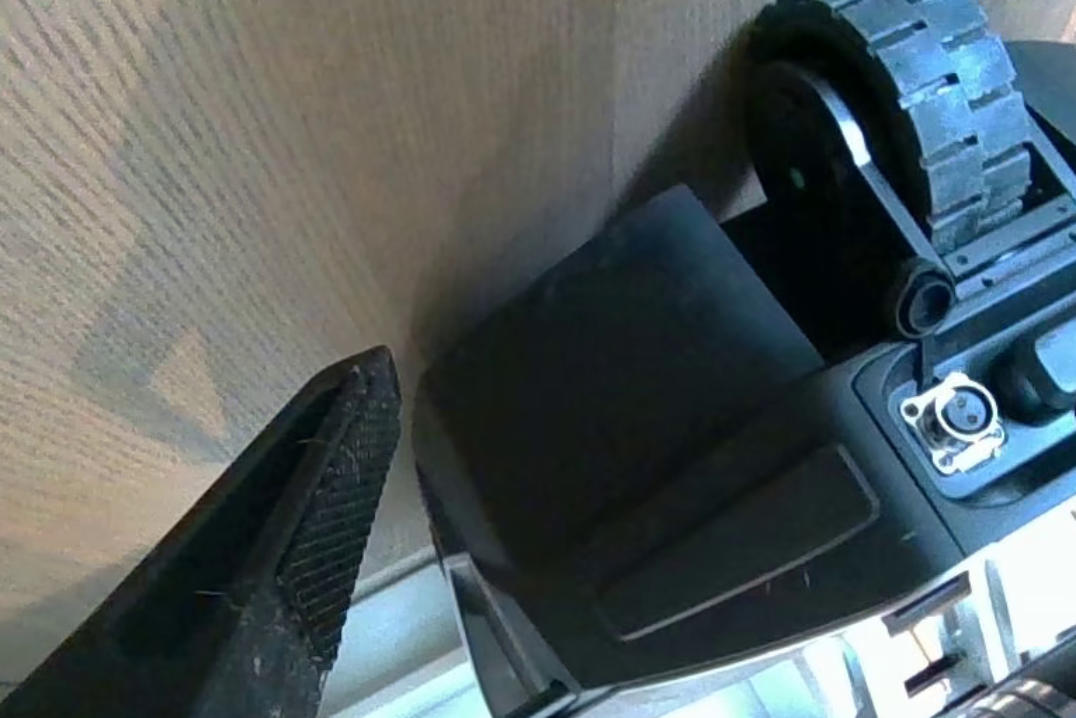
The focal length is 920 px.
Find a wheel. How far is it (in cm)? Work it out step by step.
Location: (880, 25)
Edges: (867, 135), (985, 17)
Size in the image = √((985 − 867)² + (135 − 17)²) = 167 px
True size ≈ 5.9 cm
Distance = focal length × true size ÷ size in the image = 920 × 5.9 ÷ 167 = 32.5 cm
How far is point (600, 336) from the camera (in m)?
0.405
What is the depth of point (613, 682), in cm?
36.3
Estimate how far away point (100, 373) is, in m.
0.383
